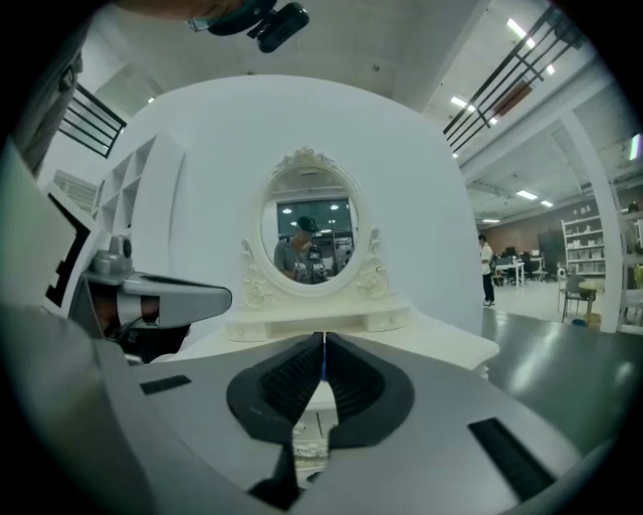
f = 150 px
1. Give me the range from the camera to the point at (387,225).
It's roughly 69.3 cm from the lens.
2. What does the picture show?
A gripper faces a white vanity with an ornate oval mirror reflecting a person in a cap, with an open workspace in the background.
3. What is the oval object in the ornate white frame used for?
Reflection
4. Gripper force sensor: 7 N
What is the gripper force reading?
The gripper force sensor reads 7 N.
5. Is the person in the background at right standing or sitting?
Standing up
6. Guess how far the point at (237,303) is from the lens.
Close to 63.1 cm.
